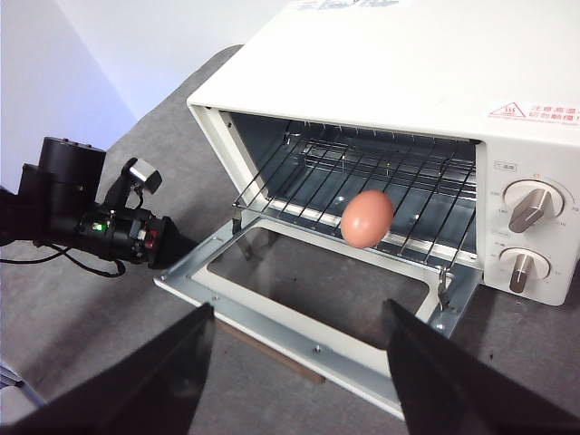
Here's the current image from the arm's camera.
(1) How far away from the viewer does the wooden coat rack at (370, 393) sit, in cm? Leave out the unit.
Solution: Can't see any wooden coat rack.
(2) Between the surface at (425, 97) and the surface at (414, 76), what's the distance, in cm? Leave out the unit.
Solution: 3
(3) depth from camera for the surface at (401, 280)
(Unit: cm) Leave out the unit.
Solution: 44
